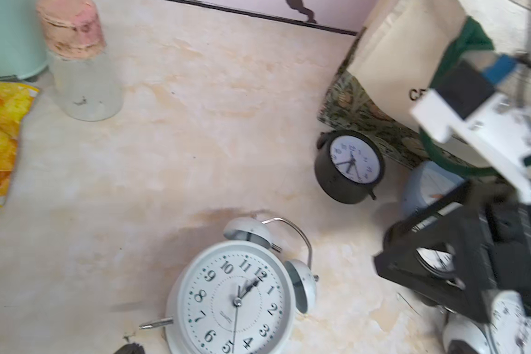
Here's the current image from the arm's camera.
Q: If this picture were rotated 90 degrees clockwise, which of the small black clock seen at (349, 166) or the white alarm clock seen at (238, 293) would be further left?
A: the white alarm clock
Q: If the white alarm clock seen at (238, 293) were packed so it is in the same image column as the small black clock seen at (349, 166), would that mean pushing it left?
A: no
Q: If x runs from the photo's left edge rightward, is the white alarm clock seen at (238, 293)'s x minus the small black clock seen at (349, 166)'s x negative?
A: yes
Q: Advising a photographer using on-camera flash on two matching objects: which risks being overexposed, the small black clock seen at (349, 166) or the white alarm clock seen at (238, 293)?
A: the white alarm clock
